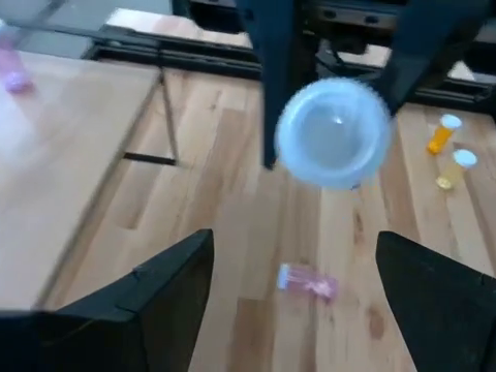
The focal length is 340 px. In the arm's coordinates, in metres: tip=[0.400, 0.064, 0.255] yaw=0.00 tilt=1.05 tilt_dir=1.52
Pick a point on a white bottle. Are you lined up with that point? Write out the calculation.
White bottle: at (335, 120)
Where the gripper would land if lowered vertically: below the image
Offset right in the image: about 0.004 m
Offset up in the image: about 0.017 m
Image right, in the arm's axes = (cos(yaw), sin(yaw)) = (cos(0.00), sin(0.00)) = (1.000, 0.000)
Image up, in the arm's axes = (-sin(yaw), cos(yaw)) = (0.000, 1.000)
Move = offset right * image right + offset up * image up = 0.004 * (1.000, 0.000) + 0.017 * (0.000, 1.000) = (0.004, 0.017) m
Target = tip + move = (0.400, 0.064) + (0.004, 0.017) = (0.404, 0.081) m
Length of the move = sqrt(0.004^2 + 0.017^2) = 0.017 m
Lined up (within 0.02 m)? 0.017 < 0.02, so yes
